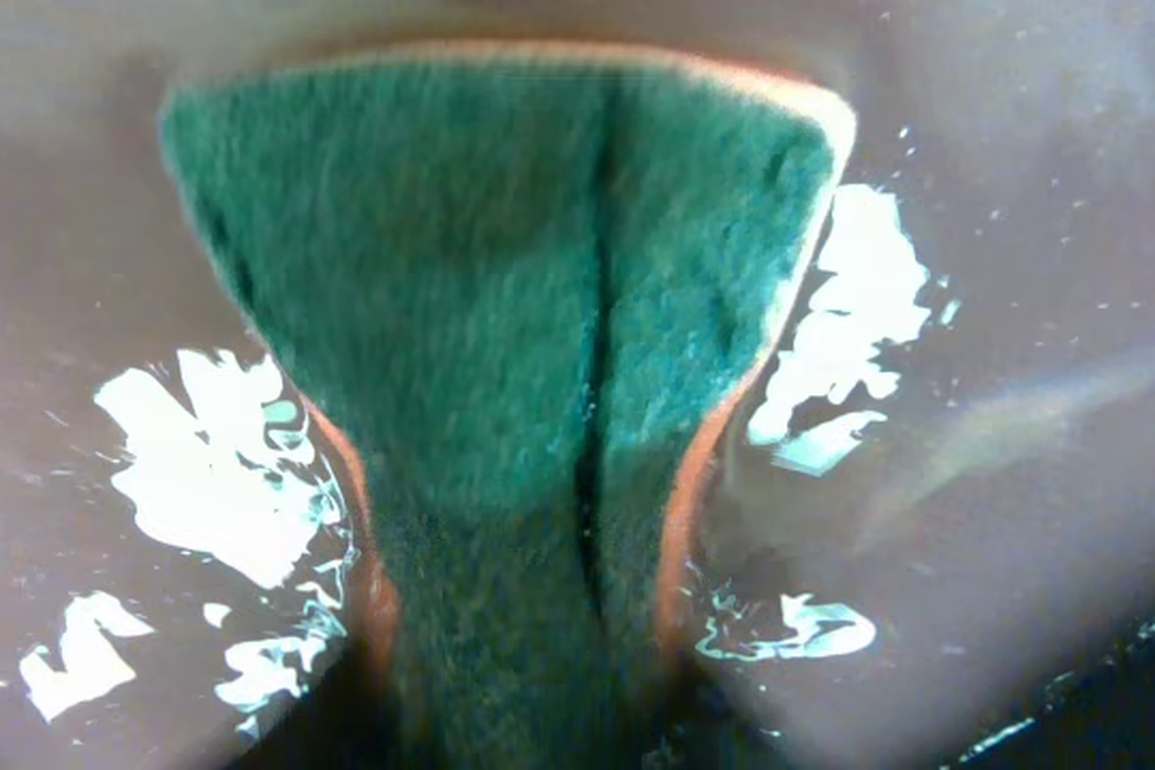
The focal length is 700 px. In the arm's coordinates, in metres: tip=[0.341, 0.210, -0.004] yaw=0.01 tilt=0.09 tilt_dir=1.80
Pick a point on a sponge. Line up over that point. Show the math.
Sponge: pixel (505, 217)
Spot straight below the gripper: (509, 632)
Offset right in the picture: about 0.000 m
Offset up in the picture: about 0.057 m
Picture right, in the arm's axes = (cos(yaw), sin(yaw)) = (cos(0.01), sin(0.01)) = (1.000, 0.010)
Picture up, in the arm's axes = (-sin(yaw), cos(yaw)) = (-0.010, 1.000)
Move = offset right * picture right + offset up * picture up = 0.000 * (1.000, 0.010) + 0.057 * (-0.010, 1.000) = (-0.001, 0.057) m
Target = tip + move = (0.341, 0.210) + (-0.001, 0.057) = (0.340, 0.267) m
Length of the move = sqrt((-0.001)^2 + 0.057^2) = 0.057 m
Lined up before moving (within 0.02 m)? 0.057 >= 0.02, so no
